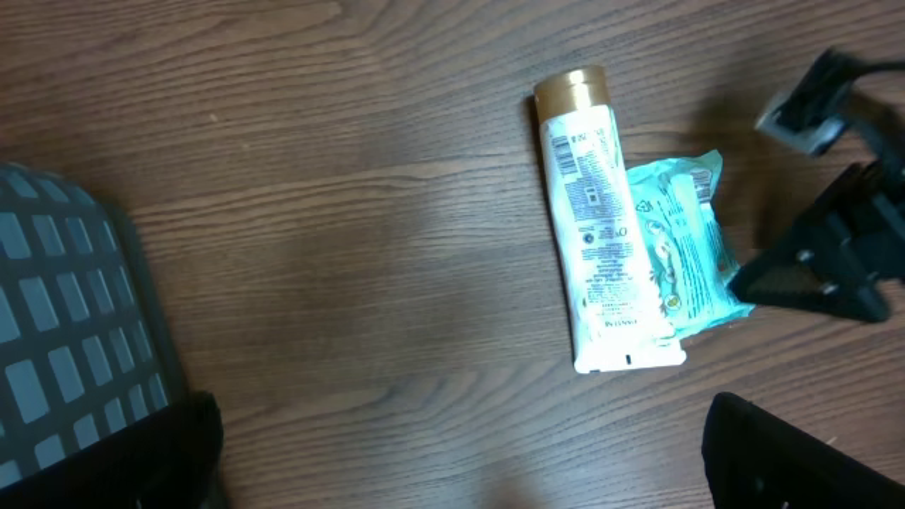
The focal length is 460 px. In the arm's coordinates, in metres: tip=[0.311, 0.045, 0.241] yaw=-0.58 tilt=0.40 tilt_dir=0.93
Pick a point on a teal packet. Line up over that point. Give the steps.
Teal packet: pixel (673, 183)
Where the gripper would land: (443, 282)
Offset right in the image: about 0.158 m
Offset up in the image: about 0.074 m
Image right, in the arm's axes = (cos(yaw), sin(yaw)) = (cos(-0.58), sin(-0.58)) = (0.836, -0.548)
Image up, in the arm's axes = (-sin(yaw), cos(yaw)) = (0.548, 0.836)
Move = offset right * image right + offset up * image up = 0.158 * (0.836, -0.548) + 0.074 * (0.548, 0.836) = (0.173, -0.025) m
Goal = tip + move = (0.311, 0.045) + (0.173, -0.025) = (0.484, 0.020) m
Length of the move = sqrt(0.173^2 + (-0.025)^2) = 0.175 m
Lined up to begin with (within 0.02 m)? 0.175 >= 0.02, so no
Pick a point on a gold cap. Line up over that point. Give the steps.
Gold cap: pixel (573, 91)
Where the gripper would land: (443, 282)
Offset right in the image: about 0.081 m
Offset up in the image: about 0.128 m
Image right, in the arm's axes = (cos(yaw), sin(yaw)) = (cos(-0.58), sin(-0.58)) = (0.836, -0.548)
Image up, in the arm's axes = (-sin(yaw), cos(yaw)) = (0.548, 0.836)
Move = offset right * image right + offset up * image up = 0.081 * (0.836, -0.548) + 0.128 * (0.548, 0.836) = (0.138, 0.063) m
Goal = tip + move = (0.311, 0.045) + (0.138, 0.063) = (0.449, 0.108) m
Length of the move = sqrt(0.138^2 + 0.063^2) = 0.152 m
Lined up to begin with (within 0.02 m)? 0.152 >= 0.02, so no
